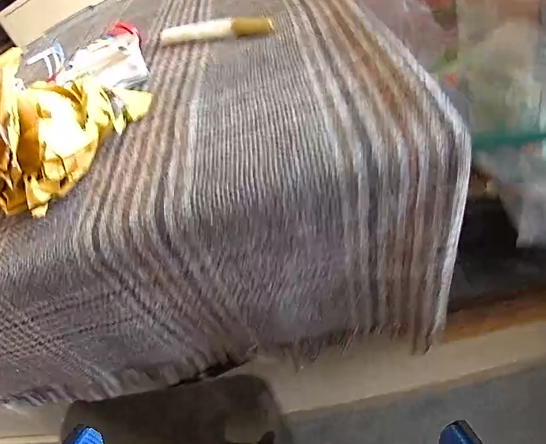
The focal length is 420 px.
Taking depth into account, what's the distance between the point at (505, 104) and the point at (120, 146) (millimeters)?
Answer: Straight-line distance, the point at (505, 104) to the point at (120, 146): 262mm.
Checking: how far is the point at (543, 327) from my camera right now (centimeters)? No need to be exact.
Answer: The distance between the lens and the point at (543, 327) is 41cm.
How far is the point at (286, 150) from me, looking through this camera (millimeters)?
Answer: Seen from the camera, the point at (286, 150) lies at a depth of 170mm.
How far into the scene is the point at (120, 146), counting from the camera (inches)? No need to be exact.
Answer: The camera sees the point at (120, 146) at a depth of 9in.
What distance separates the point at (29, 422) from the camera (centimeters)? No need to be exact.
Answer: The point at (29, 422) has a depth from the camera of 50cm.
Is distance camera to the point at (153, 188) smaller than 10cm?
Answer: Nope
